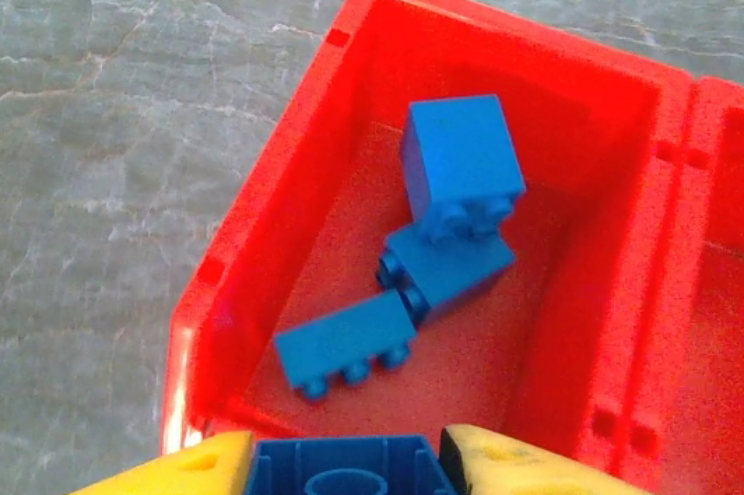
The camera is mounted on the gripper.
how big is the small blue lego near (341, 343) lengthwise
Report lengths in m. 0.048 meters.
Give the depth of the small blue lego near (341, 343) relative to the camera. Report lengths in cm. 19.2 centimeters.
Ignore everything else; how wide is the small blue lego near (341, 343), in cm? 2.6 centimeters.
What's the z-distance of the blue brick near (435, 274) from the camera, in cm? 20.0 centimeters.
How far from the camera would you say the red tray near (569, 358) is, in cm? 17.1 centimeters.
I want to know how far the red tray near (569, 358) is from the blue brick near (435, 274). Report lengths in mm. 54 millimeters.
